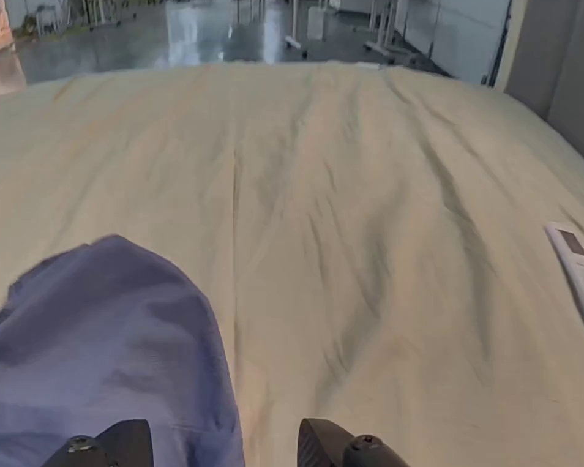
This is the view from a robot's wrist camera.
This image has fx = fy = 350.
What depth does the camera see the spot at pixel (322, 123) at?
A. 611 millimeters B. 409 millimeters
B
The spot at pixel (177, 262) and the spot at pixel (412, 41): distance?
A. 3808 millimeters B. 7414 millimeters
A
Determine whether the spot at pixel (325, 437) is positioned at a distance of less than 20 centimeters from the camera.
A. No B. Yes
B
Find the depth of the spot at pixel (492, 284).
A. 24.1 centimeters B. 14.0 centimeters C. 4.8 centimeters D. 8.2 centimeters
A
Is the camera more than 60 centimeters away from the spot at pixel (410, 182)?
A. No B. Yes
A
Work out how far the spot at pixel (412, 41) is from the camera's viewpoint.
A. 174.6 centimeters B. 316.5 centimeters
B
